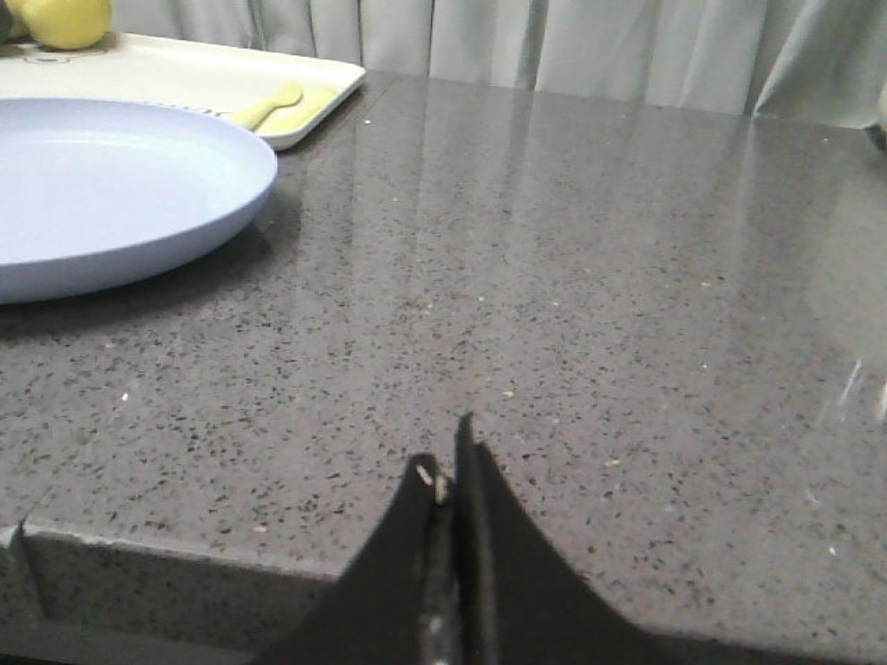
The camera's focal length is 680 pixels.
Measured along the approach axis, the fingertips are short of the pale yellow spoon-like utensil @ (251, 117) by 42 cm.
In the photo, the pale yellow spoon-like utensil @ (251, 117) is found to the left of the gripper.
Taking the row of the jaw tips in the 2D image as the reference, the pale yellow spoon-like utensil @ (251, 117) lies above it.
